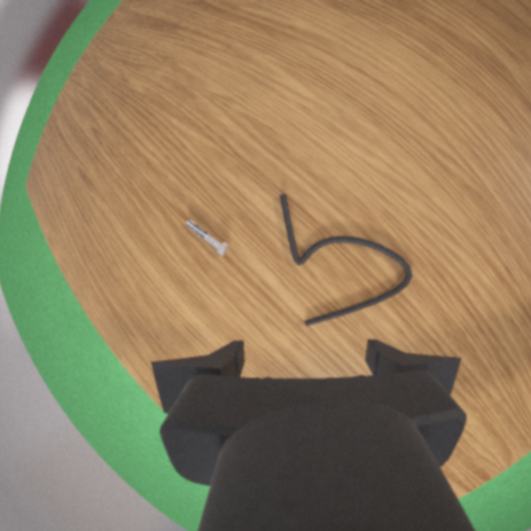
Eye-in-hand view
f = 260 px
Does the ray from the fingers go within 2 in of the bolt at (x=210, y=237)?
No.
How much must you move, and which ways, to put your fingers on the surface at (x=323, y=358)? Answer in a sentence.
The three-part move needed to put the fingertips on the surface at (x=323, y=358) is 1.1 in to the right, 2.5 in down and 4.3 in forward.
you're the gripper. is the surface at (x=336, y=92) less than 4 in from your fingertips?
No.
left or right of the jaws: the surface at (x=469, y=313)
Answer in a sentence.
With the gripper as reference, the surface at (x=469, y=313) sits to the right.
